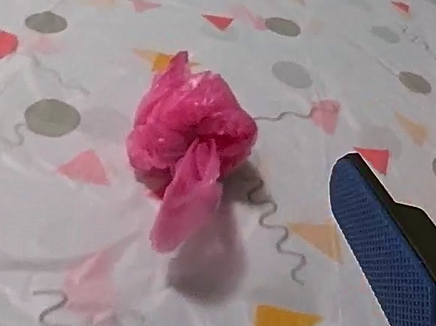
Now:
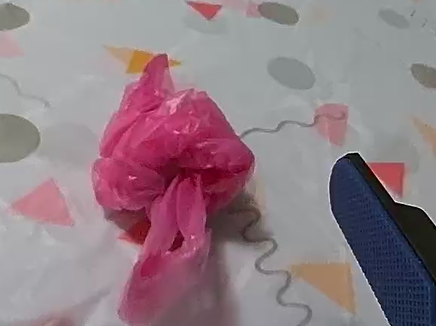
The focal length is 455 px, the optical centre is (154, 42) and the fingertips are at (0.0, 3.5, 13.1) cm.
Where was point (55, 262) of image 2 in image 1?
[94, 212]
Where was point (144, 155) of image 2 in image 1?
[170, 122]
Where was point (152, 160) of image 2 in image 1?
[177, 126]
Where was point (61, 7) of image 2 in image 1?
[94, 16]
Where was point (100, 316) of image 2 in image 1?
[131, 254]
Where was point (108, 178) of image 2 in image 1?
[141, 142]
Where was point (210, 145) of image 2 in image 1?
[223, 115]
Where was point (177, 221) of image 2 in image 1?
[194, 177]
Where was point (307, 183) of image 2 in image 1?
[303, 160]
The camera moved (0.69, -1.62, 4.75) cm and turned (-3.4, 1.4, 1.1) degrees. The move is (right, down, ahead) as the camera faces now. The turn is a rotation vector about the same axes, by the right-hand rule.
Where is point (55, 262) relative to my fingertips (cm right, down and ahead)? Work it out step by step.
Same point in image 1: (94, 212)
Lens distortion: too large to triangulate
Depth by eye ≈ 15.6 cm
Right of the camera ≈ -3.8 cm
Down from the camera ≈ 8.4 cm
From the fingertips = (right, down, depth) - fingertips = (-3.8, 8.4, 15.6) - (0.0, 3.5, 13.1) = (-3.8, 4.9, 2.5) cm
Between the fingers? no
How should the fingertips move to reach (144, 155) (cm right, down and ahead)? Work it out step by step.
Same point in image 1: (170, 122)
Lens distortion: small
Corrected for the turn = (170, 122) rotated by (3.4, -1.4, -1.1) degrees = (160, 94)
Disparity in y = 94 - 155 = -61 px
Pixels from centre = 94 - 42 = 52 px
Depth = (focal length × move down - pixels from centre × move ahead) / disparity = (455 × (-1.62) - 52 × 4.75) / (-61) = (-737.1 - 247) / (-61) = -984.1 / (-61) = 16.1 cm
Right of the camera = (x - centre x) × depth / focal length = (144 - 154) × 16.1 / 455 = -0.4 cm
Down from the camera = (y - centre y) × depth / focal length = (155 - 42) × 16.1 / 455 = 4.0 cm
From the fingertips = (right, down, depth) - fingertips = (-0.4, 4.0, 16.1) - (0.0, 3.5, 13.1) = (-0.4, 0.5, 3.0) cm
Between the fingers? no
